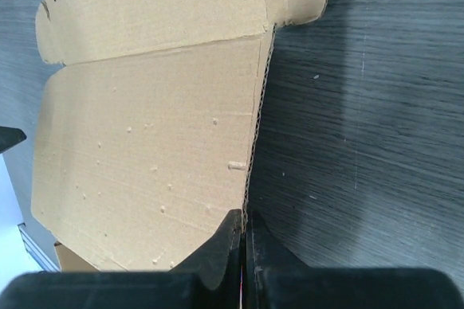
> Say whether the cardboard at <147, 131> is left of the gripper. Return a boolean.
True
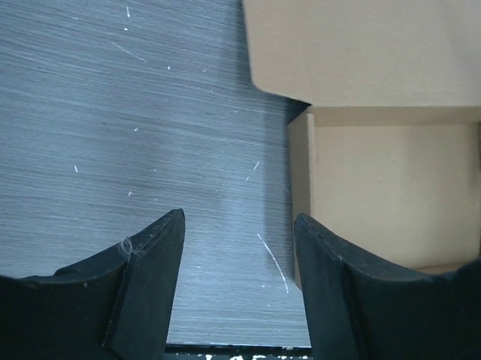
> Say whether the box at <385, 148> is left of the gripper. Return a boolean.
False
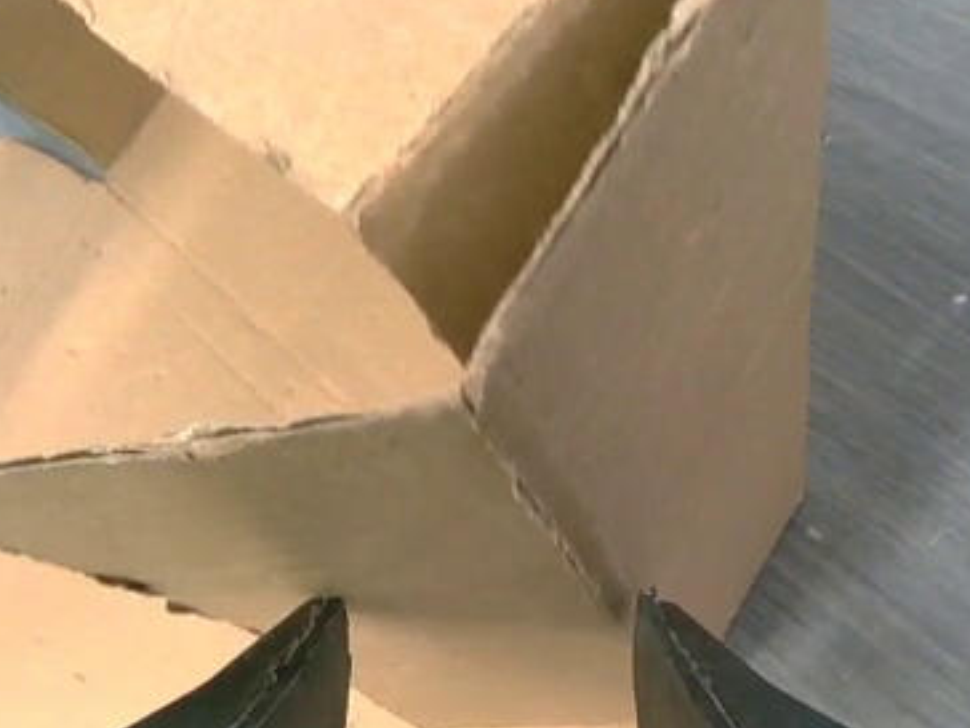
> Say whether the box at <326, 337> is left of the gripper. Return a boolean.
True
